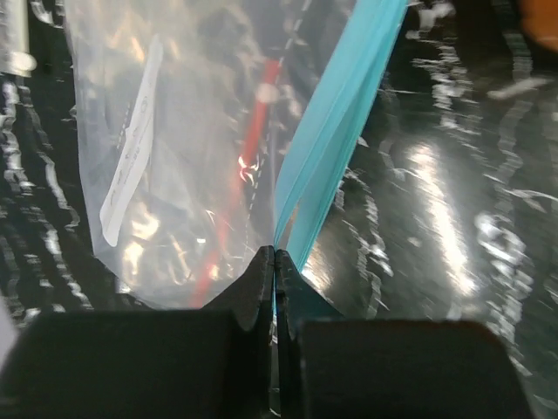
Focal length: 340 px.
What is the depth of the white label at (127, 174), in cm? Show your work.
Actual span ≈ 19.5 cm
Edge pixels: (107, 242), (163, 57)
Apparent span = √((163 − 107)² + (242 − 57)²) = 193 px
Distance = focal length × actual span ÷ apparent span = 340 × 19.5 ÷ 193 = 34.4 cm
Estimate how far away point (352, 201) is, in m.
0.290
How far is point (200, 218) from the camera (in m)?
0.326
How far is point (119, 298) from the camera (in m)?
0.368
